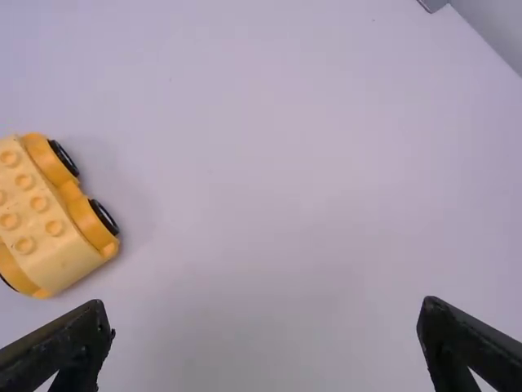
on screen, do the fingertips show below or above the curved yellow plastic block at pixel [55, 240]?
The fingertips appear below the curved yellow plastic block at pixel [55, 240] in the picture.

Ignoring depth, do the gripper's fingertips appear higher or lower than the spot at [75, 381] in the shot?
In the shot, the gripper's fingertips appear higher than the spot at [75, 381].

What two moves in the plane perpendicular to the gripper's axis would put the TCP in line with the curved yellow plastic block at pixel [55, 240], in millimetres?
Move the gripper 113 millimetres to the left and 22 millimetres down.

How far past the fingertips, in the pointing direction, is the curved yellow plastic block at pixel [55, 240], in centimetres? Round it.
Estimated 7 centimetres.

